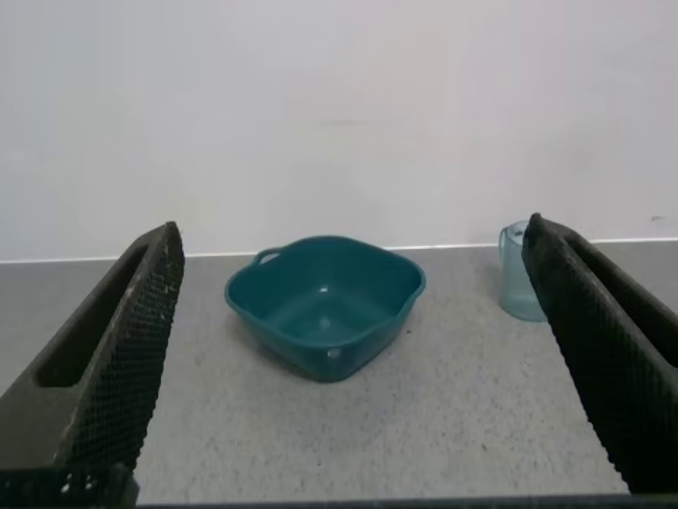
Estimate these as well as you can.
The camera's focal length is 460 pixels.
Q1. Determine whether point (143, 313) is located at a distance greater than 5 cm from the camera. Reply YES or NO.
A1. YES

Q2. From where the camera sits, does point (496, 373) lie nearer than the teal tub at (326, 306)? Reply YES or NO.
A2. YES

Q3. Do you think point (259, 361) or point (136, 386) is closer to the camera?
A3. Point (136, 386)

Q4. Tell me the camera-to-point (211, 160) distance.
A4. 70.7 cm

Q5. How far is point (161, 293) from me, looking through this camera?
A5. 10.0 cm

